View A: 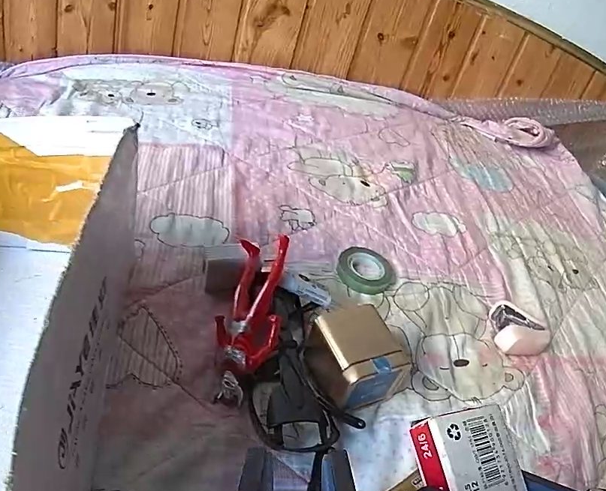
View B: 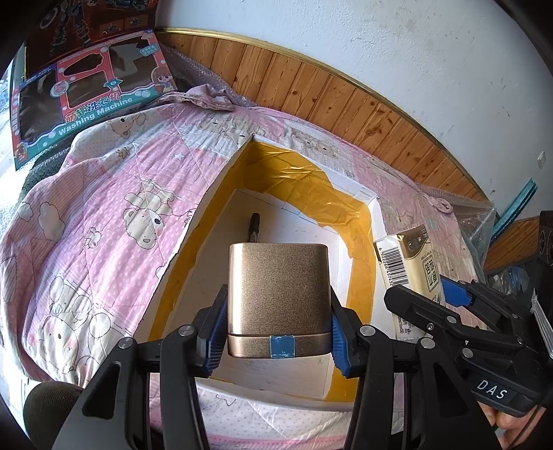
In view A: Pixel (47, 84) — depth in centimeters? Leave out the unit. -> 56.2
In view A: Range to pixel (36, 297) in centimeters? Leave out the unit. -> 29.7
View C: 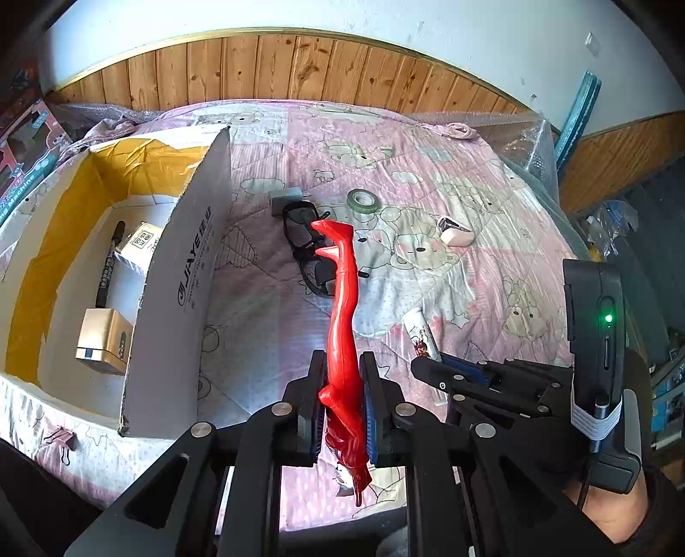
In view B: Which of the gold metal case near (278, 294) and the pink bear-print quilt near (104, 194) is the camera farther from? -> pink bear-print quilt
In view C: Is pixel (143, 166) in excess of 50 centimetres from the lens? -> Nope.
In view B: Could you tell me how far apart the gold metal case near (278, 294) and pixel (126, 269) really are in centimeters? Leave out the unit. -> 24.6
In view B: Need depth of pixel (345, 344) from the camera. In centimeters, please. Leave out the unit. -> 7.3
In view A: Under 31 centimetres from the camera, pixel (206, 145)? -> Nope.
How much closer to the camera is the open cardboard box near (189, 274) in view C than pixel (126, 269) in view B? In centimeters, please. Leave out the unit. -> 4.3
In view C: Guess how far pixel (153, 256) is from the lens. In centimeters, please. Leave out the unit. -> 12.5
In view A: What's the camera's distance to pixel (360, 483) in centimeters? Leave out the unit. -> 24.9
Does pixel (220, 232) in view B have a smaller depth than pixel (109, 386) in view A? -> Nope.
